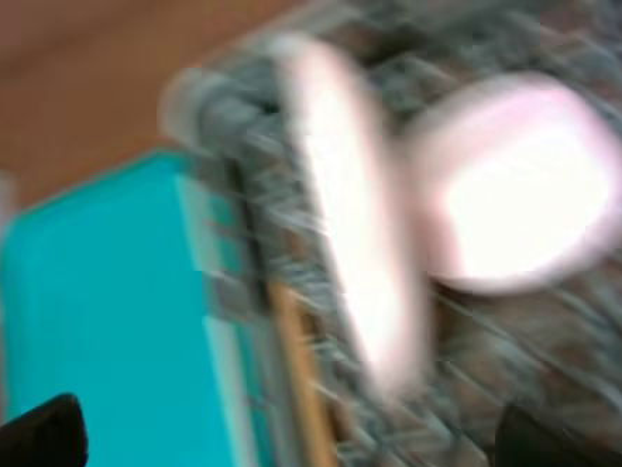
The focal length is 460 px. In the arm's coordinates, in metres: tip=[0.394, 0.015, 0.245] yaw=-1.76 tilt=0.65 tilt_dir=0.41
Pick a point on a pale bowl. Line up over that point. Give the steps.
Pale bowl: pixel (525, 184)
Spot straight below the gripper: (373, 368)
Gap right in the picture ≈ 0.056 m
Gap up in the picture ≈ 0.075 m
Picture right, in the arm's axes = (cos(yaw), sin(yaw)) = (cos(-1.76), sin(-1.76)) = (-0.188, -0.982)
Picture up, in the arm's axes = (-sin(yaw), cos(yaw)) = (0.982, -0.188)
Move = gap right × picture right + gap up × picture up = 0.056 × (-0.188, -0.982) + 0.075 × (0.982, -0.188) = (0.063, -0.069) m
New position = tip + move = (0.394, 0.015) + (0.063, -0.069) = (0.457, -0.054) m
Length of the move = √(0.063² + (-0.069)²) = 0.093 m
Already lined up (within 0.02 m)? 0.093 ≥ 0.02, so no
